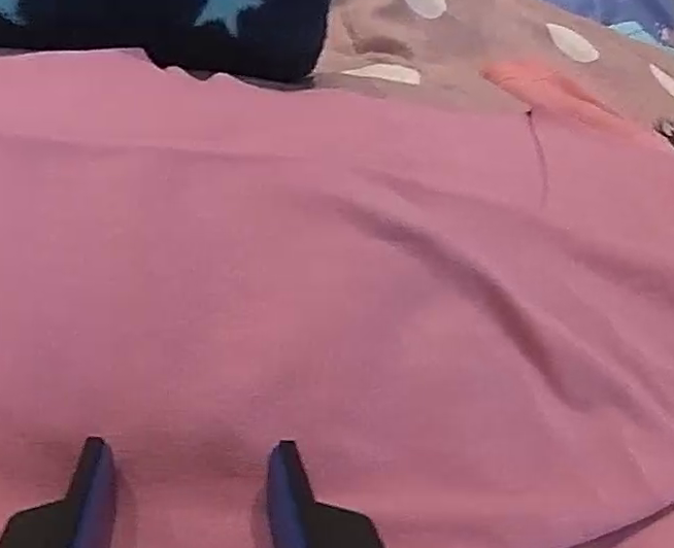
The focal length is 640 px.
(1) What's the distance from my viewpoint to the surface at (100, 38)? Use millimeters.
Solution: Roughly 216 millimeters.
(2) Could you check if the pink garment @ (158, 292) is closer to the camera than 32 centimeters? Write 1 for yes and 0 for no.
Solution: 1
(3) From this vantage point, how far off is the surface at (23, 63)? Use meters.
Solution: It's 0.186 meters away.
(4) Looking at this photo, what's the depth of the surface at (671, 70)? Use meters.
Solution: Looks like 0.719 meters.
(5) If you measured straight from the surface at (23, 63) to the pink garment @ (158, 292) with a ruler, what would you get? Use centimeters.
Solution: They're about 11.1 centimeters apart.
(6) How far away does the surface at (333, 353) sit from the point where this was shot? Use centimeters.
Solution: 14.5 centimeters, roughly.
